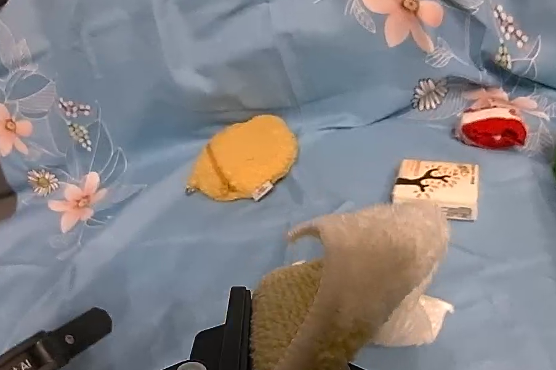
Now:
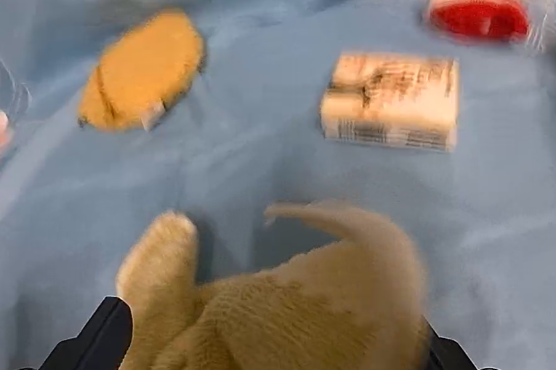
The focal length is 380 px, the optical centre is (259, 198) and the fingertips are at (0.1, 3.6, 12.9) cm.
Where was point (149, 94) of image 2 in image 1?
[261, 176]
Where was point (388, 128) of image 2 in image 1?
[435, 206]
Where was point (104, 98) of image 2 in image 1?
[219, 173]
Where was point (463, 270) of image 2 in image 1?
[481, 291]
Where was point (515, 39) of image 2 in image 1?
[518, 144]
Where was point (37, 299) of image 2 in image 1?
[146, 327]
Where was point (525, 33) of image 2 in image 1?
[525, 139]
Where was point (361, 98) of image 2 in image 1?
[418, 187]
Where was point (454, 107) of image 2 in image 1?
[476, 192]
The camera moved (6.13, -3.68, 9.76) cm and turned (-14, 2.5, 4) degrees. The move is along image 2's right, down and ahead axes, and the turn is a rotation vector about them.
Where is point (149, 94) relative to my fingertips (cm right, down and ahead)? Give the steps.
Same point in image 1: (261, 176)
Lens distortion: small
Without the rotation = (261, 176) rotated by (14, -2.5, -4) degrees = (239, 80)
Parallax in x = 239 - 149 = 90 px
Pixels from centre = 239 - 259 = -20 px
Depth = (focal length * move right - pixels from centre * move ahead) / parallax = (380 * 6.13 - (-20) * 9.76) / 90 = (2329.4 - (-195.2)) / 90 = 2524.6 / 90 = 28.1 cm
Right of the camera ~ -8.6 cm
Down from the camera ~ -8.1 cm
From the fingertips = (right, down, depth) - fingertips = (-8.6, -8.1, 28.1) - (0.1, 3.6, 12.9) = (-8.7, -11.7, 15.2) cm
Between the fingers? no
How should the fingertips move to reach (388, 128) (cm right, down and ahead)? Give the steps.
Same point in image 1: (435, 206)
Lens distortion: too large to triangulate
Estimated depth ~ 18.6 cm
Right of the camera ~ 6.7 cm
Down from the camera ~ -3.6 cm
From the fingertips = (right, down, depth) - fingertips = (6.7, -3.6, 18.6) - (0.1, 3.6, 12.9) = (6.6, -7.2, 5.7) cm
Between the fingers? no
